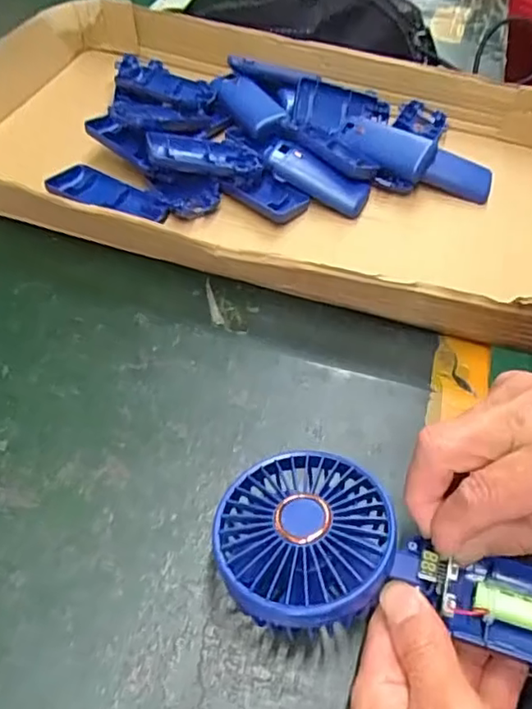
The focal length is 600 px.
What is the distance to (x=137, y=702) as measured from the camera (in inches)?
11.34

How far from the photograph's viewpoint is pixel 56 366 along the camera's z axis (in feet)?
1.307

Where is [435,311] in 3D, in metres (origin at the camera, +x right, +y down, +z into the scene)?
(0.116, -0.030, 0.408)

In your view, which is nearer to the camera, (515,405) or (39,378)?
(515,405)

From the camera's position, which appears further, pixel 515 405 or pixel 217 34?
pixel 217 34

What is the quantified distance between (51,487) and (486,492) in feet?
0.773

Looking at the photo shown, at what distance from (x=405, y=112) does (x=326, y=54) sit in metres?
0.097

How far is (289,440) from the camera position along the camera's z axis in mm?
372

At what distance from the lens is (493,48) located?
72.5 centimetres

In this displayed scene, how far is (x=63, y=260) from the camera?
45.2cm

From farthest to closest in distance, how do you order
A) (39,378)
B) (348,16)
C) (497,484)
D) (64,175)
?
(348,16) > (64,175) > (39,378) > (497,484)

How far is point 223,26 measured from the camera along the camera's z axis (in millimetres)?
587

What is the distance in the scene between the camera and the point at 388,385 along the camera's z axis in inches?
15.76

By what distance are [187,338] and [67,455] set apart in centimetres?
10.8

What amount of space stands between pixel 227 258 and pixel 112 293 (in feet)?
0.294

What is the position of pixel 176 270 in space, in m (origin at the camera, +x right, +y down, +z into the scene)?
(-0.067, -0.064, 0.454)

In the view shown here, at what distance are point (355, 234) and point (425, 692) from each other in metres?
0.363

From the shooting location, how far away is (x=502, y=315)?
394mm

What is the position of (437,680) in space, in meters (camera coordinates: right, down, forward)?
(0.066, 0.125, 0.233)

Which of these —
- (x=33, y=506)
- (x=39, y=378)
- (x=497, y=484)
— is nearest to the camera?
(x=497, y=484)

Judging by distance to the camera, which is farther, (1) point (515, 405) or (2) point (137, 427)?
(2) point (137, 427)

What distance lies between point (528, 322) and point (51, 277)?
1.098 feet

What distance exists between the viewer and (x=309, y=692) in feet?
0.960
